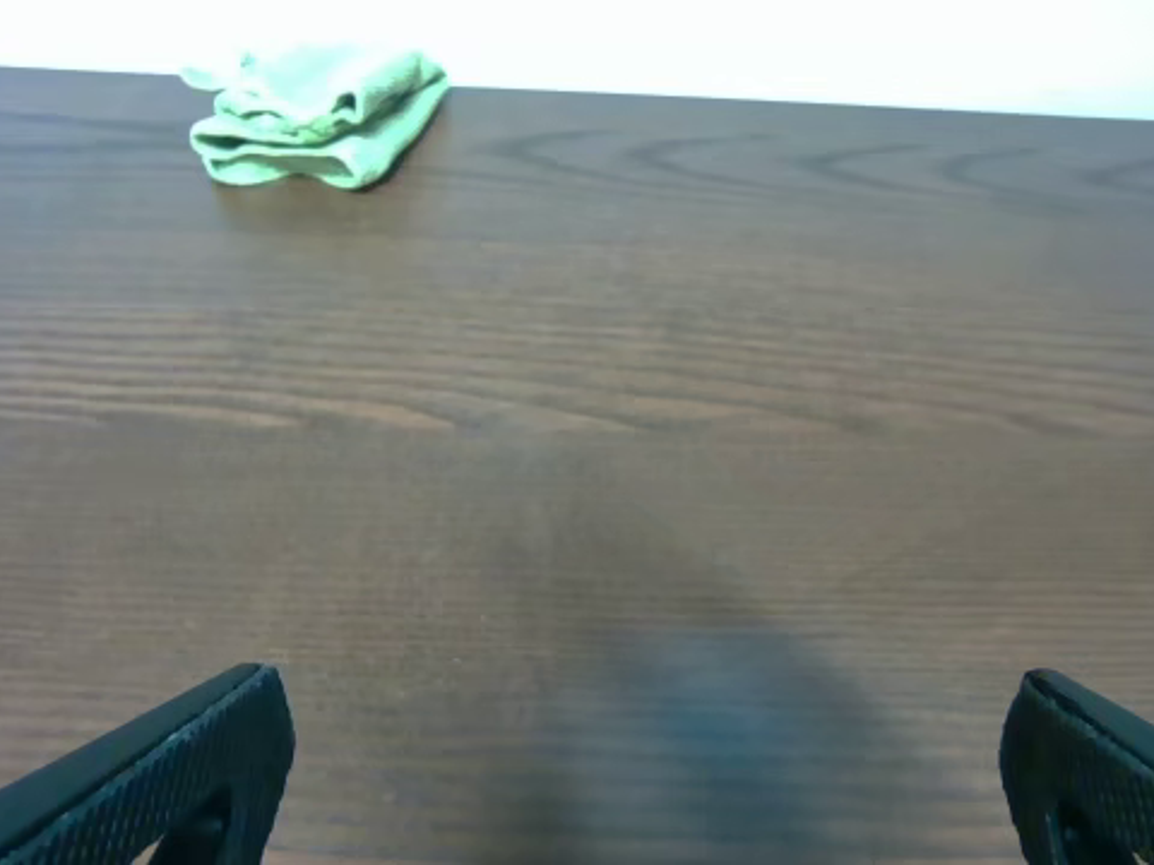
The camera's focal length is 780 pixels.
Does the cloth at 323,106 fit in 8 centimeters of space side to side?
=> No.
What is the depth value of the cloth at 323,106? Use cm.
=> 42.8 centimeters.
